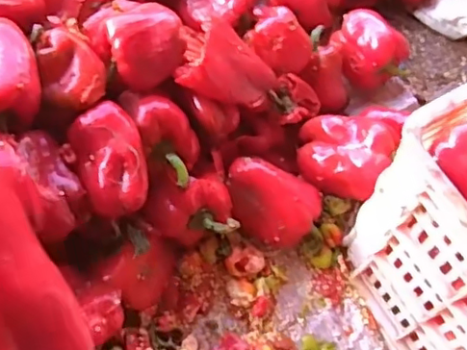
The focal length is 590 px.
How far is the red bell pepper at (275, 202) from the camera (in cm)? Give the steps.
Endpoints: (228, 170), (320, 215)
Actual size ≈ 12.0 cm
Size in pixels = √((320 − 228)² + (215 − 170)²) = 102 px
Distance = focal length × actual size ÷ size in pixels = 590 × 12.0 ÷ 102 = 69.4 cm
